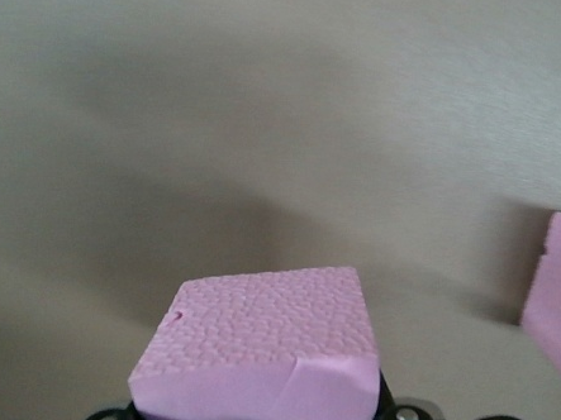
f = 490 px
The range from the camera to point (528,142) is 21.1 centimetres.
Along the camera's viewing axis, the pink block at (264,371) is 11.5 centimetres out.
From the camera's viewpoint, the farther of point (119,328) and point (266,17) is point (119,328).
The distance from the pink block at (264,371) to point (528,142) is 16.3 centimetres.
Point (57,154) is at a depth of 23.6 centimetres.
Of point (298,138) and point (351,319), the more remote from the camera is point (298,138).
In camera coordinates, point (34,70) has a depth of 22.7 centimetres.
